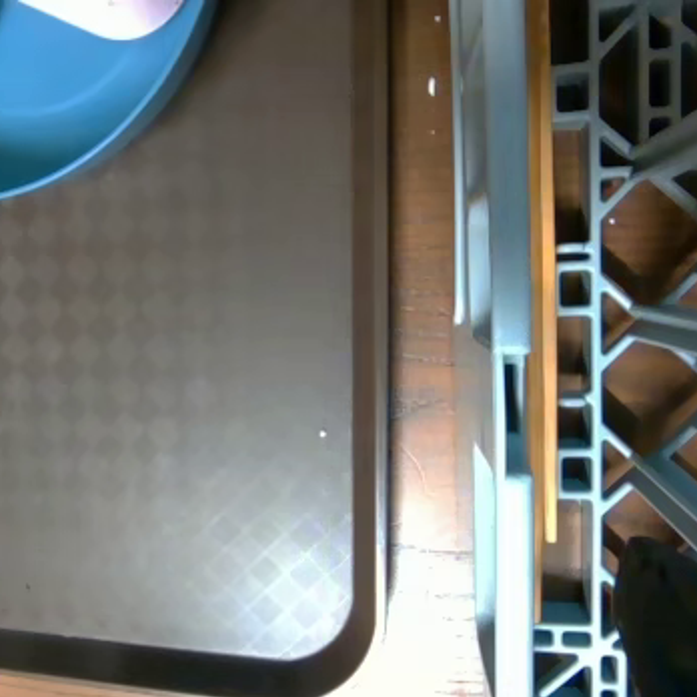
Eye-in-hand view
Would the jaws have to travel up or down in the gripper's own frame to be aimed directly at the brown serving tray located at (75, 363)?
down
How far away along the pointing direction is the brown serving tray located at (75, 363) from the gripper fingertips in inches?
roughly 7.5 inches
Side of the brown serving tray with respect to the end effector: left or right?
left
